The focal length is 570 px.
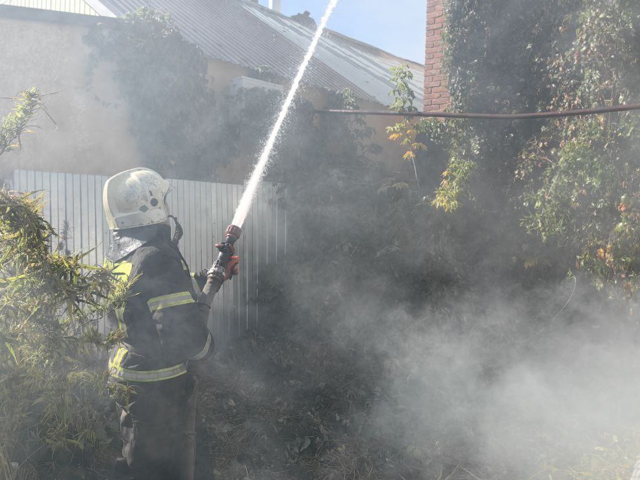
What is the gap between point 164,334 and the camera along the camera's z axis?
3102mm

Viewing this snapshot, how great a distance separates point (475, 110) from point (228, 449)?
4.85 m

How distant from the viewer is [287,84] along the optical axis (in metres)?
9.28

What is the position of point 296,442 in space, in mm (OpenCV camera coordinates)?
(-191, 1655, 4630)

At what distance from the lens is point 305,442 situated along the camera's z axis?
15.1ft

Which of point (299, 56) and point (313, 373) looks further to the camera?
point (299, 56)

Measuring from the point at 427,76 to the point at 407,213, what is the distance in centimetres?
218

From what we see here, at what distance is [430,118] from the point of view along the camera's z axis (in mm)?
7407

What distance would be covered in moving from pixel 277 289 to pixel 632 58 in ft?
14.2

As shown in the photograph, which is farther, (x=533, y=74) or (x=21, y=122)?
(x=533, y=74)

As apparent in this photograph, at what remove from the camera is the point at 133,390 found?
316 cm

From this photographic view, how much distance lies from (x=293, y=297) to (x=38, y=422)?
13.5ft

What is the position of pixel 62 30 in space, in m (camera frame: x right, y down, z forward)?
(-3.16, -2.57, 7.00)

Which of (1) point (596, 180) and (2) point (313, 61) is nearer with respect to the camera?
(1) point (596, 180)

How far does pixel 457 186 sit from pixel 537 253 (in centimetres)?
117

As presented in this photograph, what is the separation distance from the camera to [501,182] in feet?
22.2

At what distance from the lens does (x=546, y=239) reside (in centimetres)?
606

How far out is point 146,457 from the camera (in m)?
3.17

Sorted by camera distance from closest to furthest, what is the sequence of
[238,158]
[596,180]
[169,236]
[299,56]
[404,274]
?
[169,236], [596,180], [404,274], [238,158], [299,56]

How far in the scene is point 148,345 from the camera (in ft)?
10.5

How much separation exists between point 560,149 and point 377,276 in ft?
7.83

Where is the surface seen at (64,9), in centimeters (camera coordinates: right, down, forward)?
(-452, -408, 1013)

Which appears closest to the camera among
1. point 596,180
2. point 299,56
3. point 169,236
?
point 169,236
